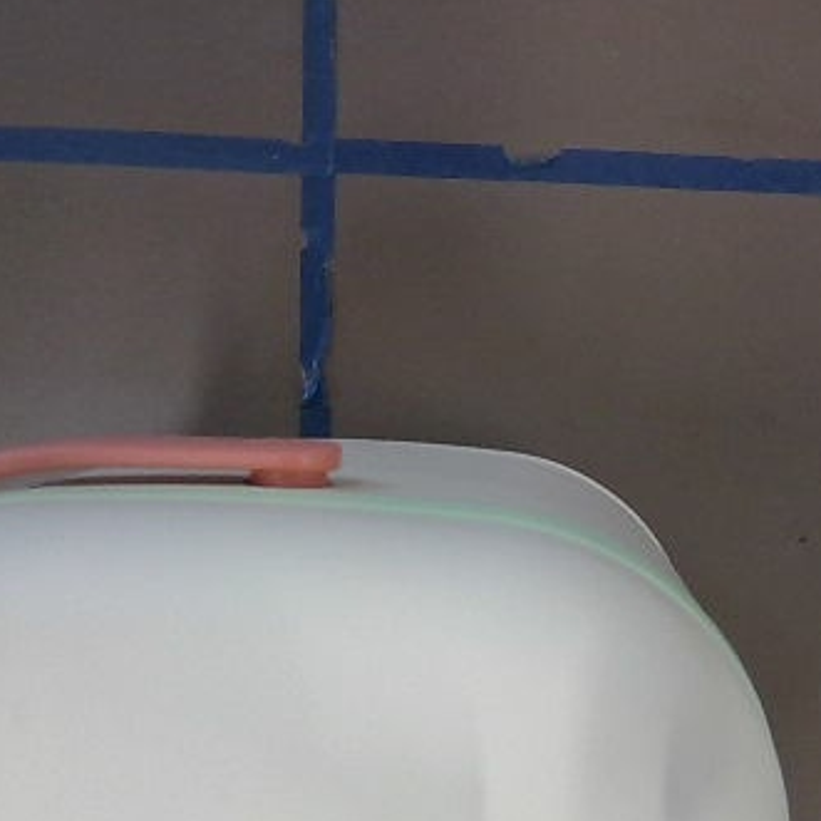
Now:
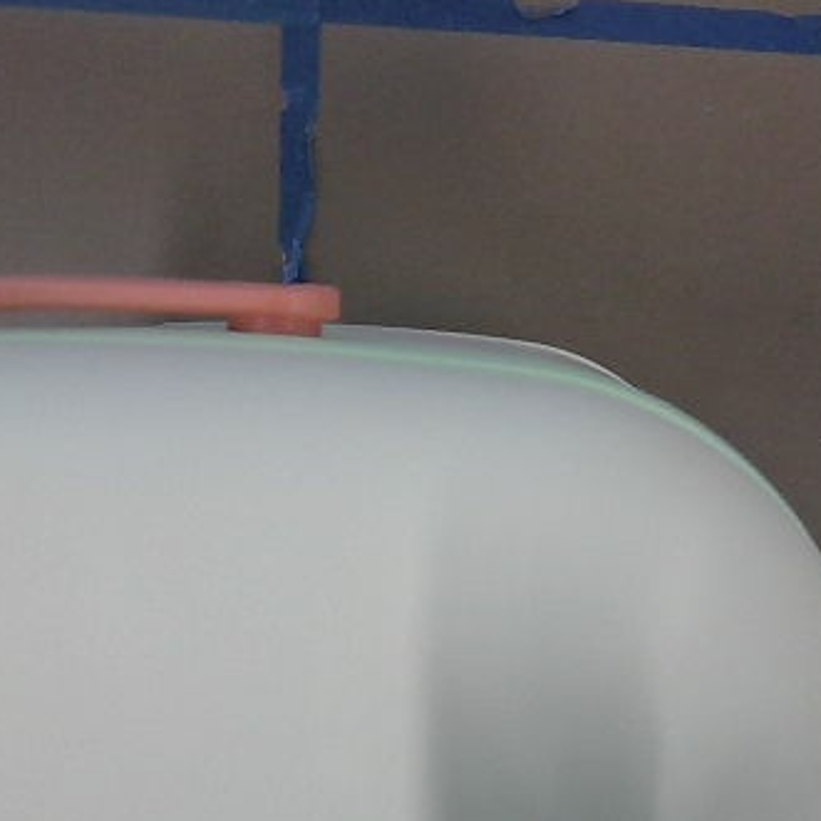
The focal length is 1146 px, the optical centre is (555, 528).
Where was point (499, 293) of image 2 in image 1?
[495, 405]
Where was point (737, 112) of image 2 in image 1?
[704, 244]
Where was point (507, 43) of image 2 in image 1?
[498, 188]
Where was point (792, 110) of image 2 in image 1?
[752, 241]
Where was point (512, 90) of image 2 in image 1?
[503, 229]
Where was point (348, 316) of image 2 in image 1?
[361, 427]
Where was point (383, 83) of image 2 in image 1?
[390, 224]
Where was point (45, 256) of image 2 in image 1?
[94, 379]
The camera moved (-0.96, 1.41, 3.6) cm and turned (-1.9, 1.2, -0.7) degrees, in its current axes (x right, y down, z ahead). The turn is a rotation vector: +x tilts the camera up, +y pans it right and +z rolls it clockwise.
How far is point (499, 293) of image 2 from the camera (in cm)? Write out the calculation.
In image 1: (495, 405)
Lens distortion: small
Corrected for the turn = (495, 405) rotated by (1.9, -1.2, 0.7) degrees = (472, 365)
Parallax in y = 365 − 293 = 72 px
Pixels from centre = 365 − 528 = -163 px
Depth = (focal length × move down − pixels from centre × move ahead) ÷ parallax = (1146 × 1.41 − (-163) × 3.6) ÷ 72 = (1615.86 − (-586.8)) ÷ 72 = 2202.66 ÷ 72 = 30.6 cm
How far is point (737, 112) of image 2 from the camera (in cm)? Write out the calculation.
In image 1: (704, 244)
Lens distortion: small
Corrected for the turn = (704, 244) rotated by (1.9, -1.2, 0.7) degrees = (685, 206)
Parallax in y = 206 − 112 = 94 px
Pixels from centre = 206 − 528 = -322 px
Depth = (focal length × move down − pixels from centre × move ahead) ÷ parallax = (1146 × 1.41 − (-322) × 3.6) ÷ 94 = (1615.86 − (-1159.2)) ÷ 94 = 2775.06 ÷ 94 = 29.5 cm
